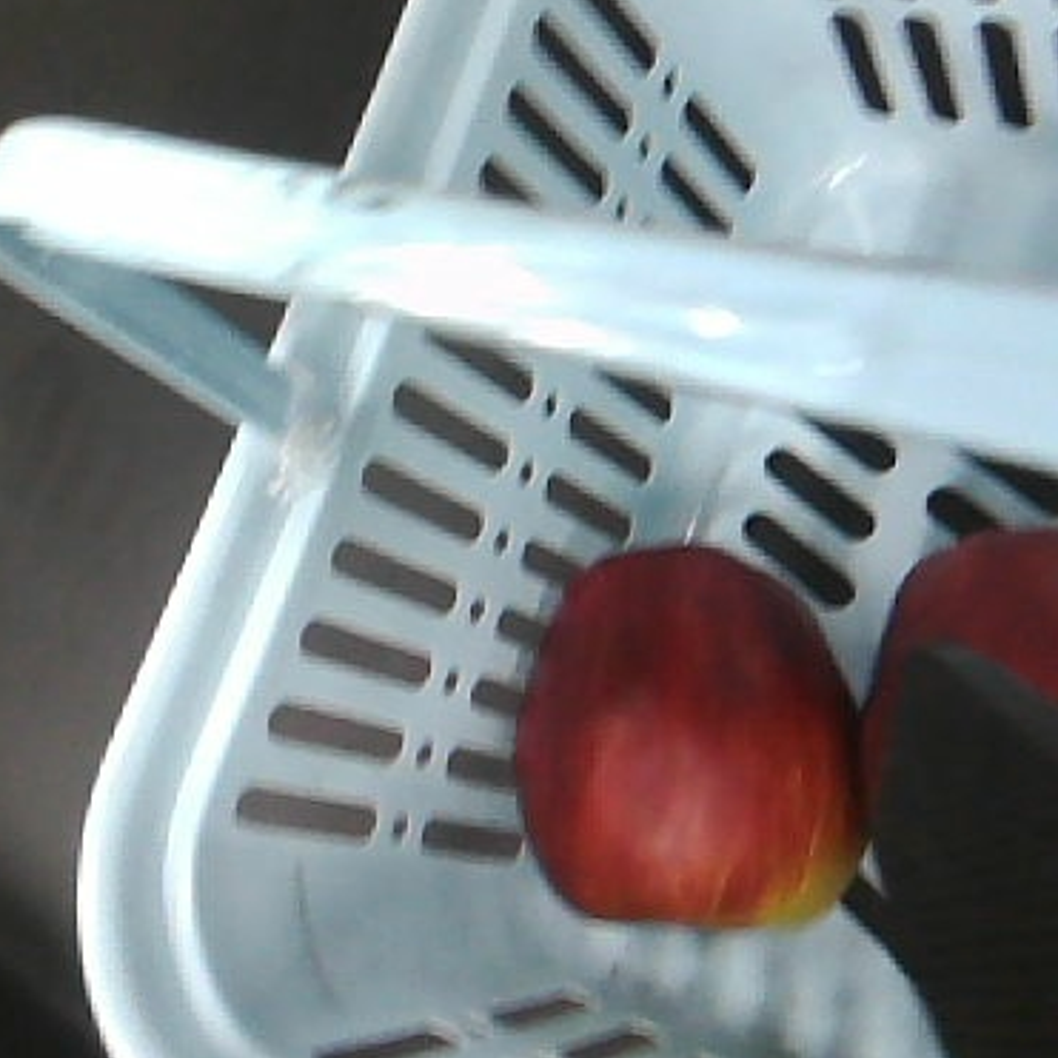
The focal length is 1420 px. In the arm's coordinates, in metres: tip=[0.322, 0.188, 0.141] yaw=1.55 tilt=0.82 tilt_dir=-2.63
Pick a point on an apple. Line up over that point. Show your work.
Apple: pixel (688, 714)
Where the gripper would land: (910, 834)
Offset right in the image ≈ -0.027 m
Offset up in the image ≈ 0.020 m
Image right, in the arm's axes = (cos(yaw), sin(yaw)) = (cos(1.55), sin(1.55)) = (0.021, 1.000)
Image up, in the arm's axes = (-sin(yaw), cos(yaw)) = (-1.000, 0.021)
Move = offset right × image right + offset up × image up = -0.027 × (0.021, 1.000) + 0.020 × (-1.000, 0.021) = (-0.021, -0.027) m
Target = tip + move = (0.322, 0.188) + (-0.021, -0.027) = (0.301, 0.161) m
Length of the move = √((-0.021)² + (-0.027)²) = 0.034 m
Already lined up (within 0.02 m)? 0.034 ≥ 0.02, so no
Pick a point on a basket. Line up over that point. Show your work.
Basket: pixel (902, 95)
Where the gripper would land: (910, 834)
Offset right in the image ≈ 0.020 m
Offset up in the image ≈ 0.166 m
Image right, in the arm's axes = (cos(yaw), sin(yaw)) = (cos(1.55), sin(1.55)) = (0.021, 1.000)
Image up, in the arm's axes = (-sin(yaw), cos(yaw)) = (-1.000, 0.021)
Move = offset right × image right + offset up × image up = 0.020 × (0.021, 1.000) + 0.166 × (-1.000, 0.021) = (-0.166, 0.023) m
Target = tip + move = (0.322, 0.188) + (-0.166, 0.023) = (0.156, 0.211) m
Length of the move = √((-0.166)² + 0.023²) = 0.168 m
Already lined up (within 0.02 m)? 0.168 ≥ 0.02, so no
